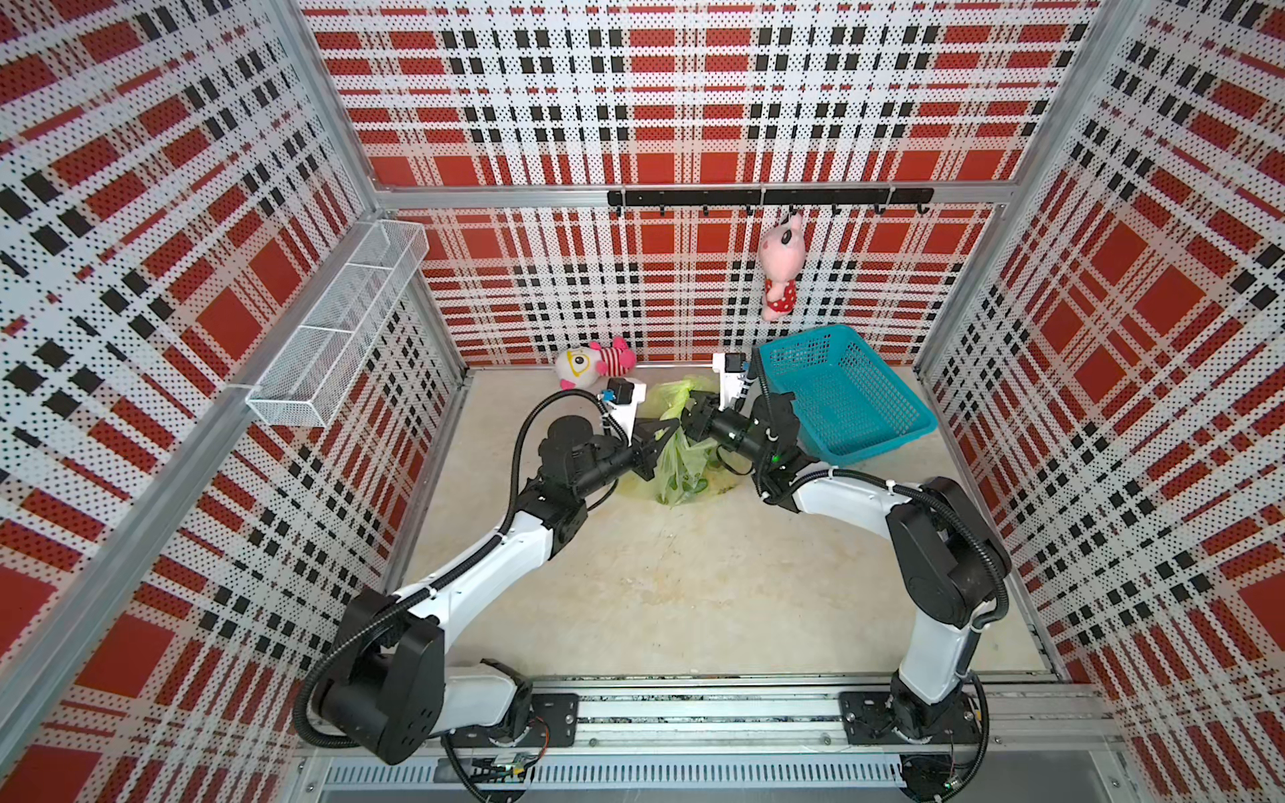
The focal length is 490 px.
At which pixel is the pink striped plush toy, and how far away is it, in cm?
(614, 362), 116.6 cm
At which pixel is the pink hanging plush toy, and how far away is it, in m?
(780, 249), 0.921 m
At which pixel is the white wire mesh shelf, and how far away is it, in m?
(304, 386), 0.695 m
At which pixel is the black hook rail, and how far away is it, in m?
(877, 198), 0.894 m
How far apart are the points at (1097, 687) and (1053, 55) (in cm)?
99.5
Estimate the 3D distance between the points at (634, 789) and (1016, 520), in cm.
83.5
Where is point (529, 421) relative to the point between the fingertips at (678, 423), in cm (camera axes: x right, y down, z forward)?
-21.2, -0.3, -7.0
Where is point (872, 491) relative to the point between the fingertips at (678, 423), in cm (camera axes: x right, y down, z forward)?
22.5, 7.7, -19.0
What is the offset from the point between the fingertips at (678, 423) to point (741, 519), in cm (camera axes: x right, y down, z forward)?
12.9, 19.4, 20.2
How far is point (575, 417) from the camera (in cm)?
63.3
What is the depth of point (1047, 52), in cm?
76.4
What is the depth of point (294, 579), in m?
0.734
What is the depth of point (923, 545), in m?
0.493
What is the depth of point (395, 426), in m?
1.007
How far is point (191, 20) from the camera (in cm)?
58.7
